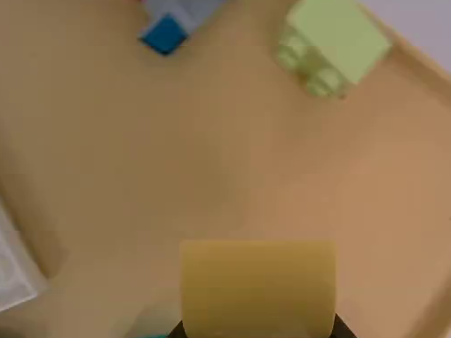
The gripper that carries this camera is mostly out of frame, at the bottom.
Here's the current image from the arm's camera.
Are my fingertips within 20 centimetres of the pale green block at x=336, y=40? yes
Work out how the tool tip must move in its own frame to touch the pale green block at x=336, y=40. right by 2.6 centimetres, up by 7.2 centimetres, forward by 5.8 centimetres
